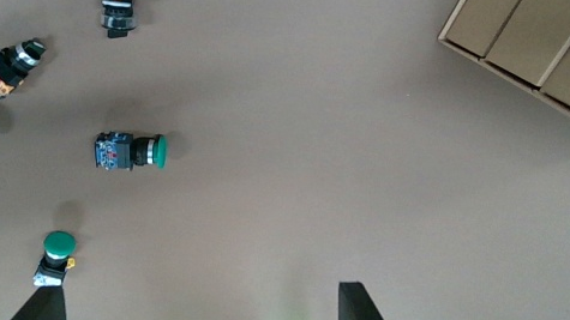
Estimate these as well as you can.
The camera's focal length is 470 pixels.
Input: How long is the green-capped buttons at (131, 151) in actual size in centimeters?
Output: It measures roughly 8.2 cm.
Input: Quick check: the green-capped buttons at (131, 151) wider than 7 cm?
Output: no
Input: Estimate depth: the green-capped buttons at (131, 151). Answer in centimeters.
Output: The camera is 53.0 cm from the green-capped buttons at (131, 151).
